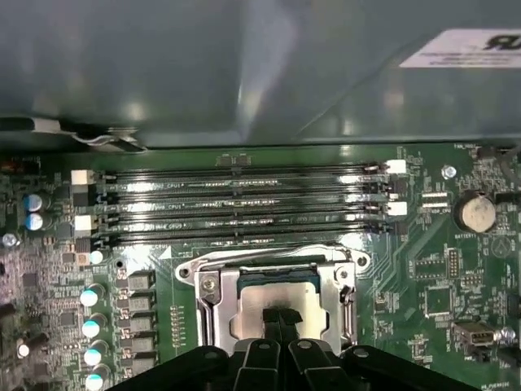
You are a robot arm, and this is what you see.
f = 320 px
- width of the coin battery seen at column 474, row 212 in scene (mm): 23
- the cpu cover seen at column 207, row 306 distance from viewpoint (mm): 162
